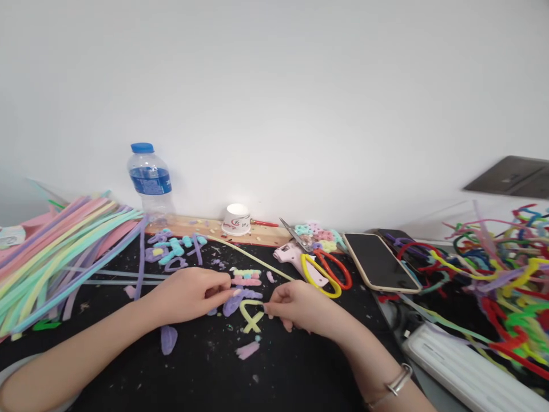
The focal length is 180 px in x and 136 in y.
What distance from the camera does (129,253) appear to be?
30.1cm

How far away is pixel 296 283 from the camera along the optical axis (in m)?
0.27

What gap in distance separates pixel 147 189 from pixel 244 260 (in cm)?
25.2

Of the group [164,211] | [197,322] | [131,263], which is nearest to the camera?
[197,322]

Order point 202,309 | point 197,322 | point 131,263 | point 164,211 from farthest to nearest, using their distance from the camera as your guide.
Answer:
1. point 164,211
2. point 131,263
3. point 197,322
4. point 202,309

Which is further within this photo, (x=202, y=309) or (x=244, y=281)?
(x=244, y=281)

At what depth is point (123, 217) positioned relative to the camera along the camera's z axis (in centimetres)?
34.8

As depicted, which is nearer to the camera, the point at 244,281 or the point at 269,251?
the point at 244,281

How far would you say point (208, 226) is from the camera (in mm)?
411

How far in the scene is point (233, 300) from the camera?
0.873 feet

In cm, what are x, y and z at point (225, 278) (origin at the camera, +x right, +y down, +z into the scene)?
(-7.2, 13.8, 25.1)

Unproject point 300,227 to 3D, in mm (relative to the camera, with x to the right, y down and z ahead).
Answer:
(58, 69, 450)

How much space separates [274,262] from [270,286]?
0.06 metres

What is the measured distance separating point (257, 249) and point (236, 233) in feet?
0.22

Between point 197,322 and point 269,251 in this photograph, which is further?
point 269,251

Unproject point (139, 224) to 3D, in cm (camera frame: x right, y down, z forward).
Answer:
(-29.5, 5.4, 35.4)

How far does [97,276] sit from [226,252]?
0.21 metres

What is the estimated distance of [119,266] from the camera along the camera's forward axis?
0.902 ft

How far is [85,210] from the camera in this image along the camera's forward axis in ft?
1.01

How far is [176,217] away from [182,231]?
0.07 m

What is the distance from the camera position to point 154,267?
28.8 cm

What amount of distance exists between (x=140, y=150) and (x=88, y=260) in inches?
10.31

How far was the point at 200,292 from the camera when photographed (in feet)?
0.70
